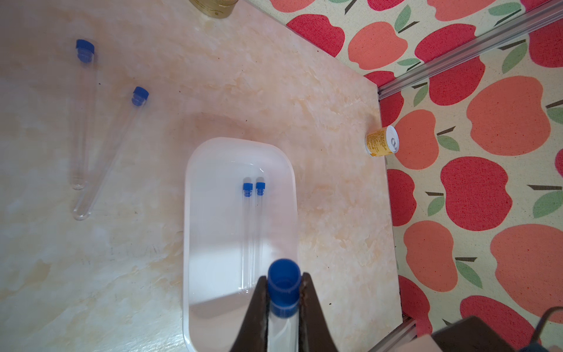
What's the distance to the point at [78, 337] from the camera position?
Approximately 0.202 m.
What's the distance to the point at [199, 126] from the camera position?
Approximately 0.305 m.
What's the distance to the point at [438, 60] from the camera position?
Approximately 0.603 m.
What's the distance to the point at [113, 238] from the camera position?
Approximately 0.228 m.
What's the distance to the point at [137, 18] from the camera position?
Approximately 0.274 m.
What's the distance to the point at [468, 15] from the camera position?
Approximately 0.476 m.
